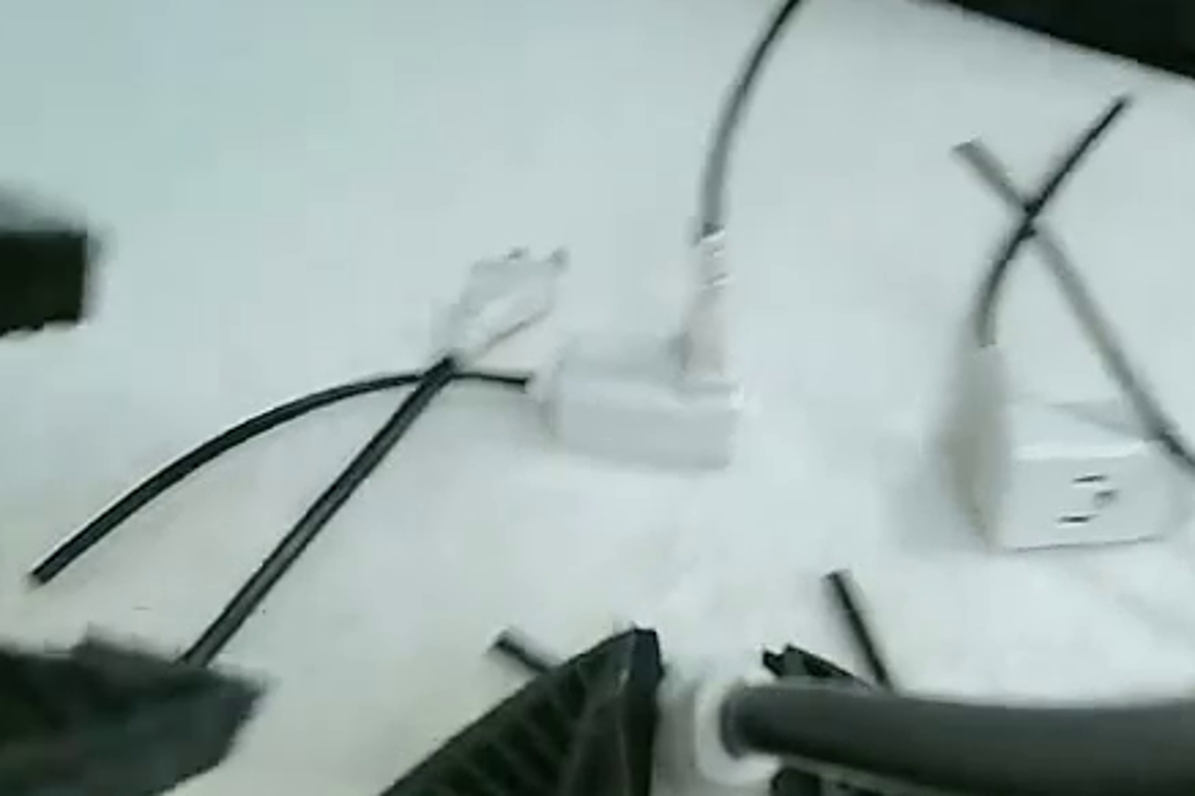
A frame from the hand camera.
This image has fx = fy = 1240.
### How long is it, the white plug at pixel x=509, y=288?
~0.041 m

